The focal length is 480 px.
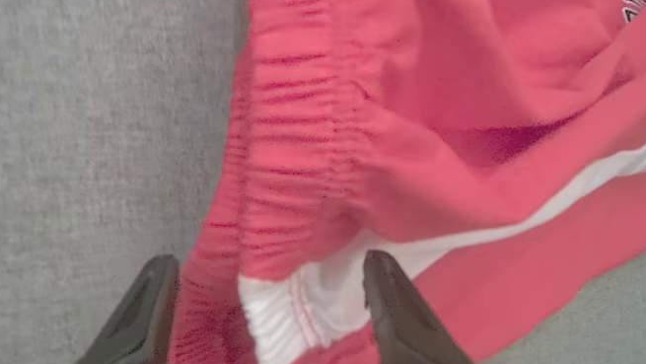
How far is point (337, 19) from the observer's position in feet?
0.30

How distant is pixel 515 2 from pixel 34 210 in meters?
0.14

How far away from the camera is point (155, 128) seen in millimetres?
127

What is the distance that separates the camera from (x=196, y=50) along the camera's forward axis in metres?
0.14

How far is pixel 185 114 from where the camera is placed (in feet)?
0.44

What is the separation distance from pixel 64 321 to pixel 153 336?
0.04 m

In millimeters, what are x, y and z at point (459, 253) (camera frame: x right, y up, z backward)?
(46, -24, -168)

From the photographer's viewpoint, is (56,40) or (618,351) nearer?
(56,40)

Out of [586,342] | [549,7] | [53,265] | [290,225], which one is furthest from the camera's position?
[586,342]

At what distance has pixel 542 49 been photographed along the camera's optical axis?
6.08 inches

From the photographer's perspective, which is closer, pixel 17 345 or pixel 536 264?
pixel 17 345

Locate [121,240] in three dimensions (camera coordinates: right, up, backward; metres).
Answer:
(-0.051, -0.015, -0.117)

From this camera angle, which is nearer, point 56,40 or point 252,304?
point 252,304

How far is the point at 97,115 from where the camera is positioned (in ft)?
0.39

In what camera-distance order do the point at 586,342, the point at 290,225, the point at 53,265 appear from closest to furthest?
the point at 290,225 → the point at 53,265 → the point at 586,342

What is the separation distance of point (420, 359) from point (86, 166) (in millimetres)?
90

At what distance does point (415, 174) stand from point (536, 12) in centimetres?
9.1

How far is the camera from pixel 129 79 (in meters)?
0.13

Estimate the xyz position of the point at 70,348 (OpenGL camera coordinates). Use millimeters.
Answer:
(-60, -40, -106)

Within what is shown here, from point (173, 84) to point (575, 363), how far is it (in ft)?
0.68

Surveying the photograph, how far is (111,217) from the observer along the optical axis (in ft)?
0.38

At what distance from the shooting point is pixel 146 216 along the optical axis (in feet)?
0.40

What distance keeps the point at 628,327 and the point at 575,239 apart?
0.259ft
